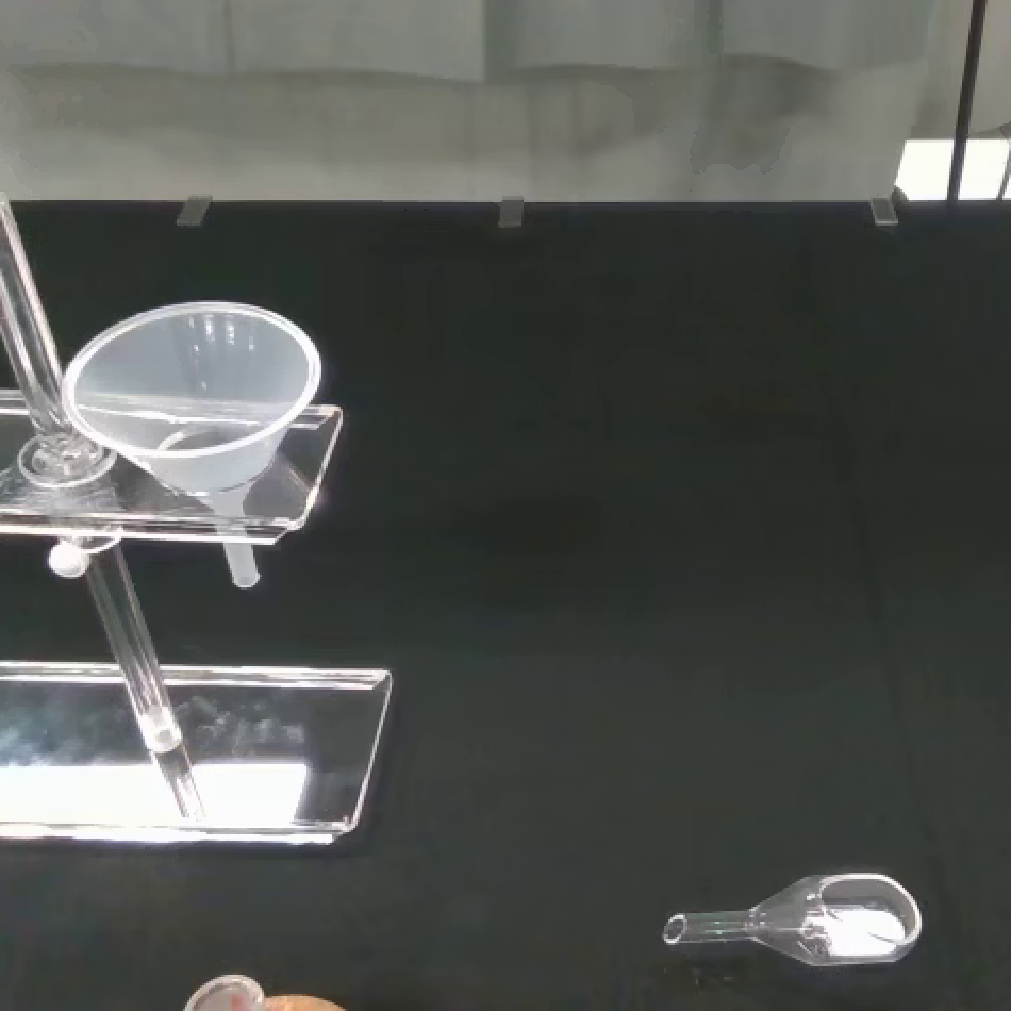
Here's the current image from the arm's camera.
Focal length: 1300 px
Input: distance the shelf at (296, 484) and the funnel at (190, 390)
Output: The funnel lies at a distance from the shelf of about 60 mm.
Input: the funnel how wide
Output: For the funnel, the width is 80 mm.
Input: Give the depth of the funnel relative to the camera.
Output: Seen from the camera, the funnel lies at a depth of 512 mm.
Input: If I'm looking through this camera, how far away is the shelf?
Output: Seen from the camera, the shelf lies at a depth of 499 mm.
